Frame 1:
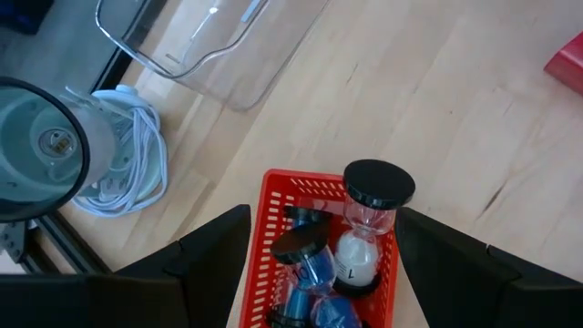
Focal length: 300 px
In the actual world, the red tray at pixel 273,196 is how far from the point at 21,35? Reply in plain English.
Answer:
Straight-line distance, the red tray at pixel 273,196 to the point at 21,35: 295.5 centimeters.
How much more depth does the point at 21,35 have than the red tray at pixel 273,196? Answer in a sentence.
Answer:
Relative to the camera, the point at 21,35 is deeper than the red tray at pixel 273,196 by 191.8 centimeters.
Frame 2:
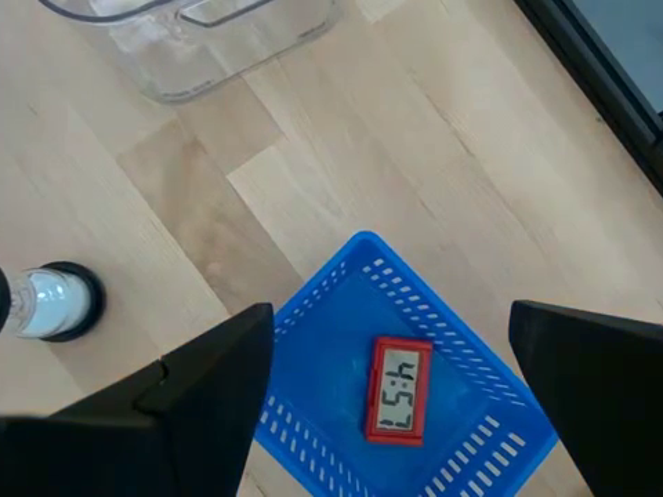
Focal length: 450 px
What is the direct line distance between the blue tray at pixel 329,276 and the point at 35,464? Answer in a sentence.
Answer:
The blue tray at pixel 329,276 and the point at 35,464 are 20.2 centimeters apart.
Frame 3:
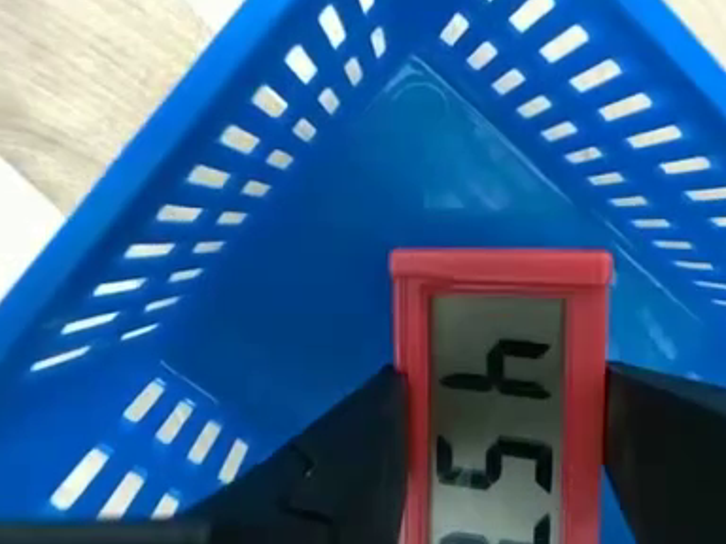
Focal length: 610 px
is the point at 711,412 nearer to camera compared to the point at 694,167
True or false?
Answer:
True
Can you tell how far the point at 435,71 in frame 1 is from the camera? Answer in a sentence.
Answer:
The point at 435,71 in frame 1 lies at roughly 27.8 centimeters from the camera.
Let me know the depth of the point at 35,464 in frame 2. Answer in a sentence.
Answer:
In camera coordinates, the point at 35,464 in frame 2 has a depth of 3.9 centimeters.
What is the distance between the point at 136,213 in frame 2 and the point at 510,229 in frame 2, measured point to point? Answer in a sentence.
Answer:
The point at 510,229 in frame 2 lies at a distance from the point at 136,213 in frame 2 of about 24.1 centimeters.
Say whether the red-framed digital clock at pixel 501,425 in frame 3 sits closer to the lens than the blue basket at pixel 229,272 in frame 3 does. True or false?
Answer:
True
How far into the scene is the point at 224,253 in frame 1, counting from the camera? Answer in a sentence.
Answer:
From the lens, the point at 224,253 in frame 1 is about 7.9 centimeters away.
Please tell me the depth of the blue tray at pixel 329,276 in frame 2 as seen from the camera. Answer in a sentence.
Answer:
The depth at the blue tray at pixel 329,276 in frame 2 is 24.0 centimeters.
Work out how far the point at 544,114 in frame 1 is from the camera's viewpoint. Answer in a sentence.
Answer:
The depth at the point at 544,114 in frame 1 is 24.1 centimeters.
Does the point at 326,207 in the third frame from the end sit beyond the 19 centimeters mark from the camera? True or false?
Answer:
True
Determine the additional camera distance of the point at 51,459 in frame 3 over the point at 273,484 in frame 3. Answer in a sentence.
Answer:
The point at 51,459 in frame 3 sits deeper in the scene than the point at 273,484 in frame 3, by 3.6 centimeters.
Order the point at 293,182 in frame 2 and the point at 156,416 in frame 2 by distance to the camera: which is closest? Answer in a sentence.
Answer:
Of the two, the point at 293,182 in frame 2 and the point at 156,416 in frame 2, the one nearest the camera is the point at 156,416 in frame 2.
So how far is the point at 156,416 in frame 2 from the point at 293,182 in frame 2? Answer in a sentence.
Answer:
The segment joining the point at 156,416 in frame 2 and the point at 293,182 in frame 2 has a length of 24.0 centimeters.
